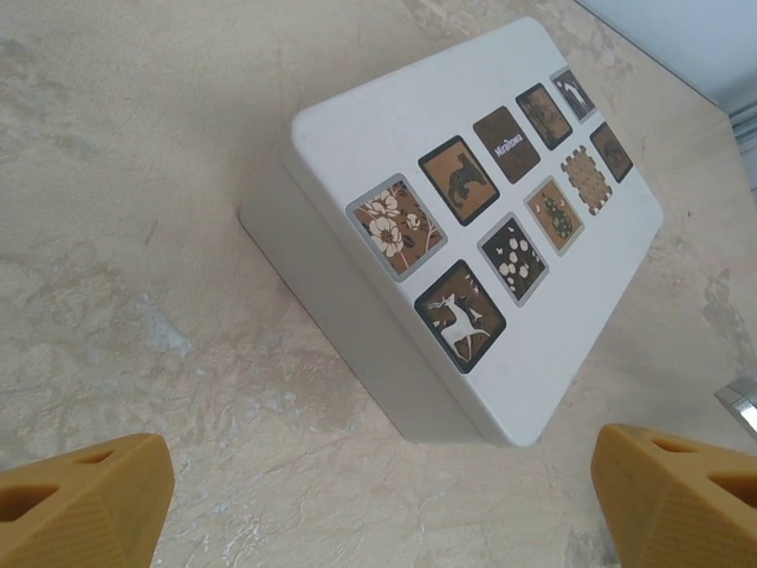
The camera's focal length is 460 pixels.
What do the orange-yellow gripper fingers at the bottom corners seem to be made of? Plastic
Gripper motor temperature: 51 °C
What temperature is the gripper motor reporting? The gripper motor is reporting 51 °C.
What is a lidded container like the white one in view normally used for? Storing or packaging things
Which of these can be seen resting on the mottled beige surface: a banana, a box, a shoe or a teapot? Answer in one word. Box
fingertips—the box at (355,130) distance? ~150 mm.
